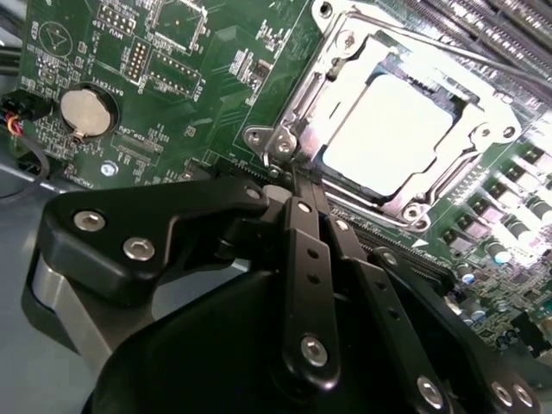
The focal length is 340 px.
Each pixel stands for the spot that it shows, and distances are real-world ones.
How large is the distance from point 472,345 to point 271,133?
0.104m

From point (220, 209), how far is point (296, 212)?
2.6 cm

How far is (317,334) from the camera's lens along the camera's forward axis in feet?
0.220

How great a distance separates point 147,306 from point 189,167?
9.5cm

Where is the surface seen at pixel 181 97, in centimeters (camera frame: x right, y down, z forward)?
(-3.9, -4.5, 14.1)

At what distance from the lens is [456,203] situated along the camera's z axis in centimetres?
16.5

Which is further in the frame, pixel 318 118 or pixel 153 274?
pixel 318 118

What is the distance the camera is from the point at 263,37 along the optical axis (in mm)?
128

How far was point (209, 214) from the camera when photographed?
0.308 feet

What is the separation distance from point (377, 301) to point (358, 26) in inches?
3.77

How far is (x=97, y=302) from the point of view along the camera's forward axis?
0.223ft

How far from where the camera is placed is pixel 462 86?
0.441 feet

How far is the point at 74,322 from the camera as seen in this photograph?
0.068 metres

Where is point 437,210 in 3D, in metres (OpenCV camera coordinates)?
(0.080, 0.003, 0.168)

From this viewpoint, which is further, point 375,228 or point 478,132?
point 375,228

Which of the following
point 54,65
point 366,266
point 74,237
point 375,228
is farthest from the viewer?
point 375,228

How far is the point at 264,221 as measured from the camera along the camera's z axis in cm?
10.9

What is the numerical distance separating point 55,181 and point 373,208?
150mm

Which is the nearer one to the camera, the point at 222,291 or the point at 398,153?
the point at 222,291

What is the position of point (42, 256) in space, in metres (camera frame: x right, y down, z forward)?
(-0.048, 0.011, 0.070)

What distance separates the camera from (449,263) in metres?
0.186

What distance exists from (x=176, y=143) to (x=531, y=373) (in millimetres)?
238

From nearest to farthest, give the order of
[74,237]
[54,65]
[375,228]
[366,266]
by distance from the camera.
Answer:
[74,237] < [366,266] < [54,65] < [375,228]
